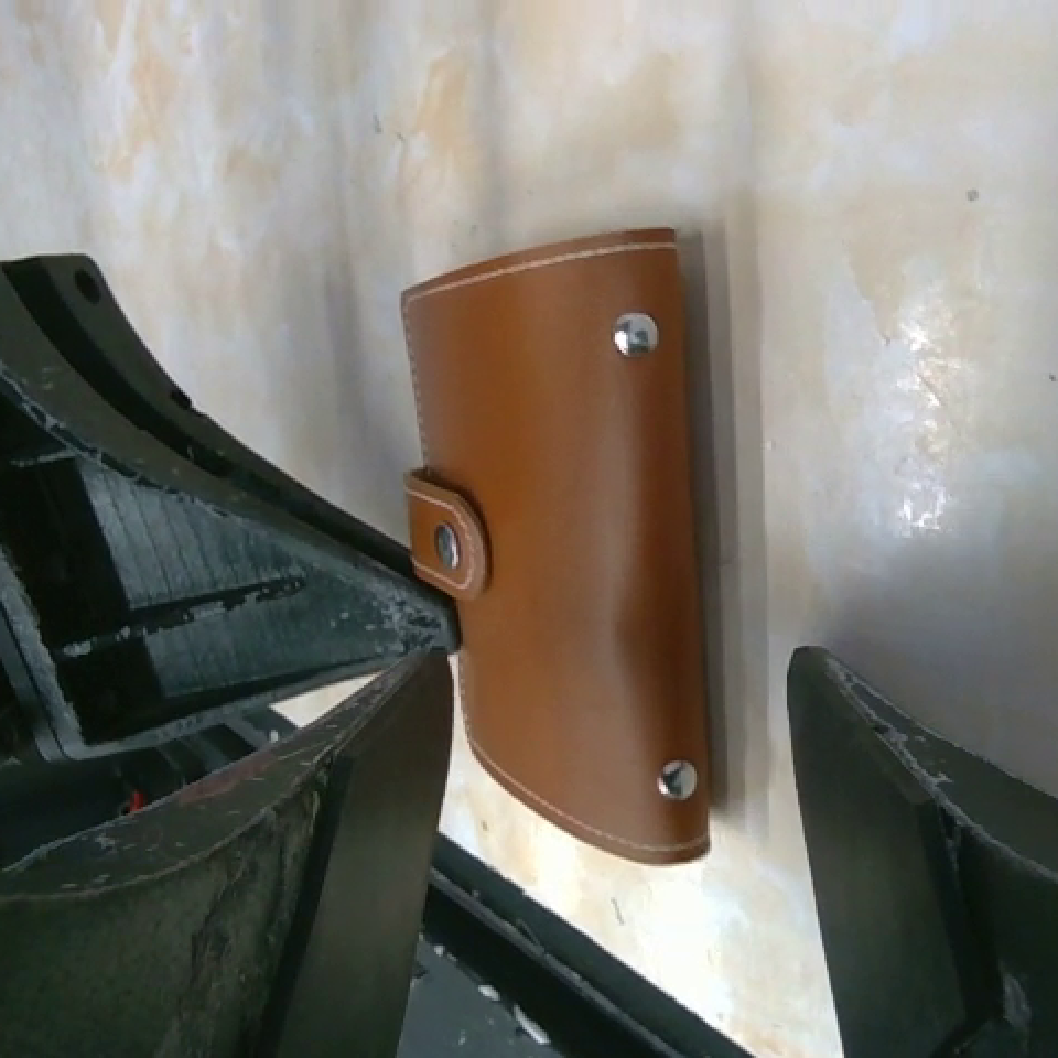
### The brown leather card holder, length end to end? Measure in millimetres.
104 millimetres

